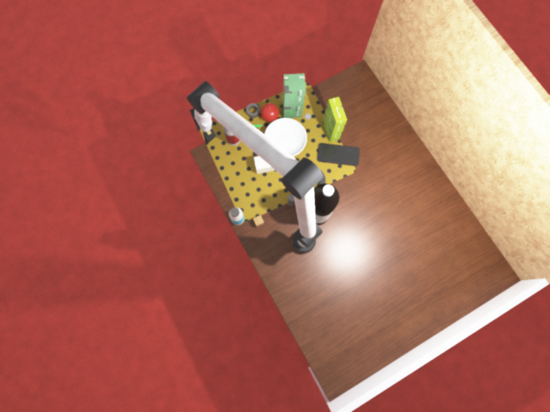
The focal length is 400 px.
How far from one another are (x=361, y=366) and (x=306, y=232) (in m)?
0.529

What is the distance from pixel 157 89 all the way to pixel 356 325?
181.8 centimetres

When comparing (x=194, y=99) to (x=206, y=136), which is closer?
(x=194, y=99)

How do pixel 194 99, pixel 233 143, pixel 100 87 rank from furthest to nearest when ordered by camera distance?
pixel 100 87 > pixel 233 143 > pixel 194 99

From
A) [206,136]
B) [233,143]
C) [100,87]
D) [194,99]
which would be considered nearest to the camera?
[194,99]

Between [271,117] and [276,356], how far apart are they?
4.059 feet

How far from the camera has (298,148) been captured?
58.79 inches

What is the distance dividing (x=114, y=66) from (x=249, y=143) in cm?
190.6

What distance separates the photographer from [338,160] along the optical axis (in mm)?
1489

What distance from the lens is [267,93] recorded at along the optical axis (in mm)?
2403

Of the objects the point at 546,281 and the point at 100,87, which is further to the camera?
the point at 100,87

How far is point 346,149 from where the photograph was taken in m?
1.499

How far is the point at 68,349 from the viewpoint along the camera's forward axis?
205.5 cm

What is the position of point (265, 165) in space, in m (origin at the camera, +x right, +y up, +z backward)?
(-0.033, 0.148, -1.438)

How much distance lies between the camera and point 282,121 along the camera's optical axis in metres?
1.505

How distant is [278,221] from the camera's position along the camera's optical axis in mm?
1444

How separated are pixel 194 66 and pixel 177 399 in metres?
1.881

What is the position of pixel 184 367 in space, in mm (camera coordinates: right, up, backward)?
(-461, -826, -2035)

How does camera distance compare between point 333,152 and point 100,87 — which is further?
point 100,87

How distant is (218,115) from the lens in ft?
3.322

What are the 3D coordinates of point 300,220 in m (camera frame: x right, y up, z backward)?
(0.067, -0.038, -1.065)

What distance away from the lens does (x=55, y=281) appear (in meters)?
2.137

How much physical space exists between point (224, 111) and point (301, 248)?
58.4 cm
